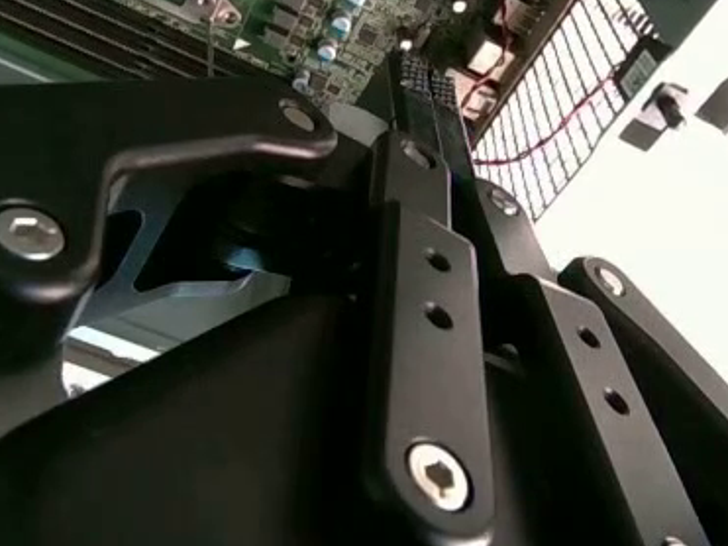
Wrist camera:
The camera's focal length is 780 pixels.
In this image, which is closer: the spot at pixel 707,334 or the spot at pixel 689,16?
=> spot at pixel 689,16
Guess how far the spot at pixel 124,109 is from the lens. I need it in inches. Just the number.
=> 3.8
Of the spot at pixel 136,242 and the spot at pixel 220,507, which sits deeper in the scene?
=> spot at pixel 136,242
Tell me the distance between the spot at pixel 220,507 and the spot at pixel 707,334. I need it in inches. Just the number.
=> 18.7
How far is it from the spot at pixel 689,16 over to the spot at pixel 136,242? I need it in inches. Just the number.
=> 6.7
So how far away from us is the spot at pixel 526,220 in this picture? I need it in inches. Just the number.
=> 5.2
